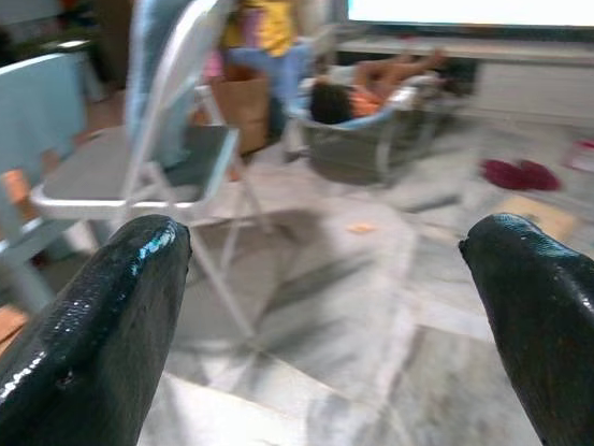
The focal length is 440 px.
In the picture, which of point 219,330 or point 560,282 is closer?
point 560,282

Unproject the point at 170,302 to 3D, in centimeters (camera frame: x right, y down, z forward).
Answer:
(-2.6, 1.6, 8.9)

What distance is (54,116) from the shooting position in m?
0.95

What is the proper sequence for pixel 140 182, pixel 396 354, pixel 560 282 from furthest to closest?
pixel 396 354 > pixel 140 182 > pixel 560 282

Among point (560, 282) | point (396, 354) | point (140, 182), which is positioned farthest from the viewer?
point (396, 354)

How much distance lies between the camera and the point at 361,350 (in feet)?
3.27

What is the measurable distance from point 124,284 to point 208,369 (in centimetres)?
99.4

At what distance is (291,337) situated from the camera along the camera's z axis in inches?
40.98

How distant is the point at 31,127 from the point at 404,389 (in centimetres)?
95.0

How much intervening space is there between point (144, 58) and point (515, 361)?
0.79 m

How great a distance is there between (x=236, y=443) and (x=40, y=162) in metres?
0.72

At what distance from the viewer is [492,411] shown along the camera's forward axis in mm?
875

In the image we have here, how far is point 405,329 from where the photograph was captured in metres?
1.03

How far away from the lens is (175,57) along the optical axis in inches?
25.72

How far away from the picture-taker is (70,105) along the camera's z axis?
98.7 centimetres

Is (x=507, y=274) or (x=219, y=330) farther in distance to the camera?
(x=219, y=330)

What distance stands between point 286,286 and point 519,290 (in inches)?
43.77

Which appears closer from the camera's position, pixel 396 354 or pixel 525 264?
pixel 525 264

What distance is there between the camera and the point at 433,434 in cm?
84.8

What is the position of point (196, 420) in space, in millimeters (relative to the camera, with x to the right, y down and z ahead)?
(-206, 402, 905)

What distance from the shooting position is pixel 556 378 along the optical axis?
0.07 meters

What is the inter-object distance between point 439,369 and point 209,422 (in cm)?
49.3

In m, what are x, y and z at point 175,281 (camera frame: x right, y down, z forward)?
(-0.026, 0.012, 0.092)
